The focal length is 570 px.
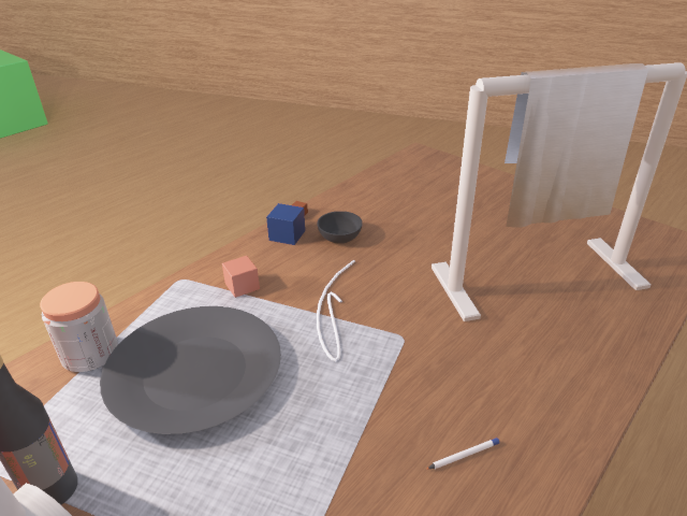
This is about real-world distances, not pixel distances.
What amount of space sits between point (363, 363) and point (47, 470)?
17.14 inches

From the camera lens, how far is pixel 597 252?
1118mm

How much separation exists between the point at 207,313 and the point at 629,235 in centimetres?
77.1

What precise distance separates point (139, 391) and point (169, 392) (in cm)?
4.3

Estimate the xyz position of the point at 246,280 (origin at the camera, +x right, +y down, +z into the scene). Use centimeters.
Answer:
(-17.1, 3.9, 101.8)

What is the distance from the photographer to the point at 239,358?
89.7cm

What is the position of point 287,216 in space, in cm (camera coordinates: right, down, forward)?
(-11.1, -8.2, 114.3)

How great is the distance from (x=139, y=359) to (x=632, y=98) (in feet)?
2.824

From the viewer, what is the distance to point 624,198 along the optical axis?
8.600 ft

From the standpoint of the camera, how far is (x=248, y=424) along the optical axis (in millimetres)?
799

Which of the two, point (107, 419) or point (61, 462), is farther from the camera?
point (107, 419)

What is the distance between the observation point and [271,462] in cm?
74.7

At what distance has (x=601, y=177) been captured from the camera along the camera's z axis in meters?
0.929

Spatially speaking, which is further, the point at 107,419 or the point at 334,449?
the point at 107,419

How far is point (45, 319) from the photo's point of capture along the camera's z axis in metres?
0.836

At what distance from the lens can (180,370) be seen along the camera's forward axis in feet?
2.886

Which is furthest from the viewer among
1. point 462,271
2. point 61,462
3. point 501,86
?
point 462,271

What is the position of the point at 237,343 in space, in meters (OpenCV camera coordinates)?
(-0.169, 0.137, 0.923)

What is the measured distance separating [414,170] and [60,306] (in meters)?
0.883

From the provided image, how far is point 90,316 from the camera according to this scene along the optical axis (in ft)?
2.761

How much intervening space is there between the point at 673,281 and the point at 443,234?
0.444 m

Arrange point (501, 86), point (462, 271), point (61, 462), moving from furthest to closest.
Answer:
point (462, 271)
point (501, 86)
point (61, 462)
